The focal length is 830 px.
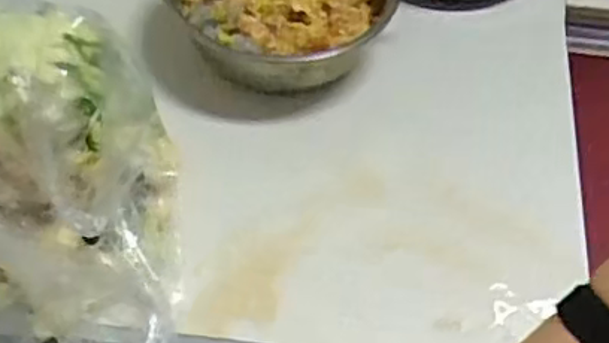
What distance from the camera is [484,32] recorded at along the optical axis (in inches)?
34.46

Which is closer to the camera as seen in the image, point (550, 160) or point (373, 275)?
point (373, 275)

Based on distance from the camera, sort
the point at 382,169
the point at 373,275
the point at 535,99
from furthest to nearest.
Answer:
the point at 535,99, the point at 382,169, the point at 373,275

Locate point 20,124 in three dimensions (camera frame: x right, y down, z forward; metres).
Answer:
(-0.211, -0.034, 0.639)

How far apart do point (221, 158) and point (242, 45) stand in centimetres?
11.6

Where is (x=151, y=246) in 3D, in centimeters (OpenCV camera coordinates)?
(-11.6, 5.8, 64.4)

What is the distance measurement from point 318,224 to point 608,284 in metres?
0.349

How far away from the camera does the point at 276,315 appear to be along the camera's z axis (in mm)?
639

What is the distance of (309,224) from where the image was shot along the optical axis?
71.0cm

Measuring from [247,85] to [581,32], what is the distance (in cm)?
40.6

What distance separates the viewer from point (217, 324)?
2.065ft

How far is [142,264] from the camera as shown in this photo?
2.043 ft

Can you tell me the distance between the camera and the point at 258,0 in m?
0.818

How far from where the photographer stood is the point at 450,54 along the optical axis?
854 millimetres

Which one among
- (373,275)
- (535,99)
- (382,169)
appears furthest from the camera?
(535,99)

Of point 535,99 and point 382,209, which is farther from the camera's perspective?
point 535,99

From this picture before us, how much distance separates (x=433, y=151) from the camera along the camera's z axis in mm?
793

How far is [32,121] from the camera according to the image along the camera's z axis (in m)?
0.642

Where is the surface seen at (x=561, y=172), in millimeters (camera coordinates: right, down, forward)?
(247, 1, 788)

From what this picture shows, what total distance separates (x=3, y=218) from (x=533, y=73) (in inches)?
21.12

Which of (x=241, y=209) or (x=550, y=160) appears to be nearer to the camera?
(x=241, y=209)

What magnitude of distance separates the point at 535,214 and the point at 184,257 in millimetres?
316

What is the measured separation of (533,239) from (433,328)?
145 mm
